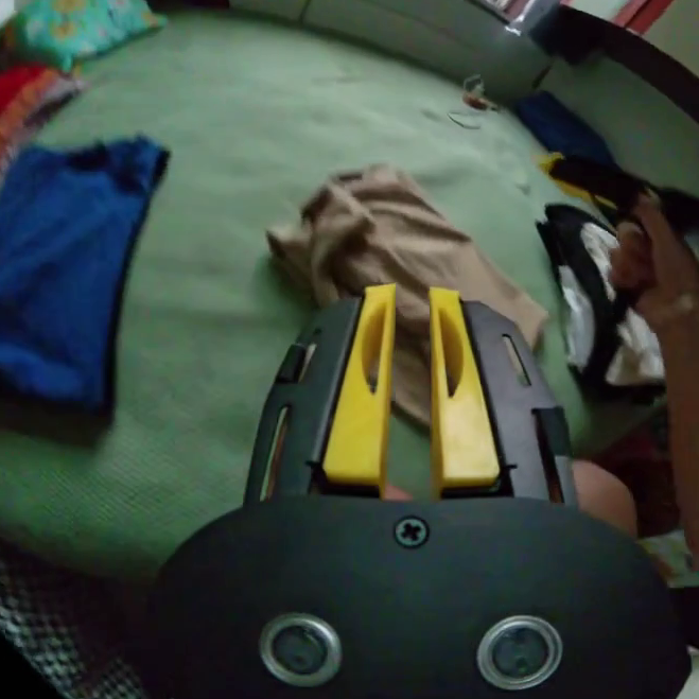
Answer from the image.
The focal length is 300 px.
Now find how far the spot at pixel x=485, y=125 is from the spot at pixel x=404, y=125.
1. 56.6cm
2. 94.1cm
1
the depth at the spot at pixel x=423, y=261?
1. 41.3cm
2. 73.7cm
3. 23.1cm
1
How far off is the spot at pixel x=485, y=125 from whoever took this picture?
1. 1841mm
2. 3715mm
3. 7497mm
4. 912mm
4
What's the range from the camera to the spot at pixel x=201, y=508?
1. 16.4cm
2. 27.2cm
2
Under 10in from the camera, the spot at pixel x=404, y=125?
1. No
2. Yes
1
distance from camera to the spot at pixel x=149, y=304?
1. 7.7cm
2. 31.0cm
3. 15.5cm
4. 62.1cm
2
